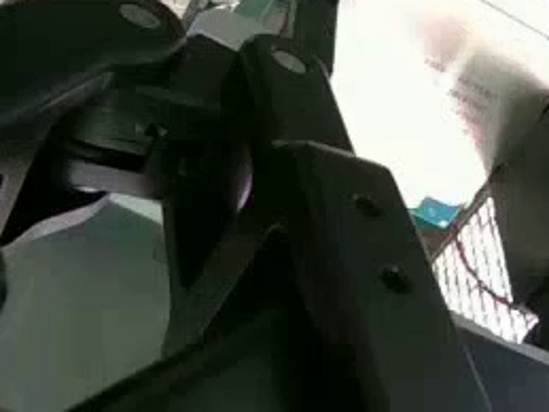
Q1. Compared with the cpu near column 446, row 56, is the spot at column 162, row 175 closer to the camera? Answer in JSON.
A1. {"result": true}

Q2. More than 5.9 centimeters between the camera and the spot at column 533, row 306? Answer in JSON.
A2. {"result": true}

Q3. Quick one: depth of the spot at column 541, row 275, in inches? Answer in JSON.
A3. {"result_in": 5.1}

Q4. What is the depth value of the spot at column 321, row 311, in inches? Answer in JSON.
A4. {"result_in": 3.1}

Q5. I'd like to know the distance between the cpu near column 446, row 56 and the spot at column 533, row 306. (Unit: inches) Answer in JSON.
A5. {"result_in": 1.7}

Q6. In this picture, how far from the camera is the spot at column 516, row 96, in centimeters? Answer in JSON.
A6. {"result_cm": 14.4}

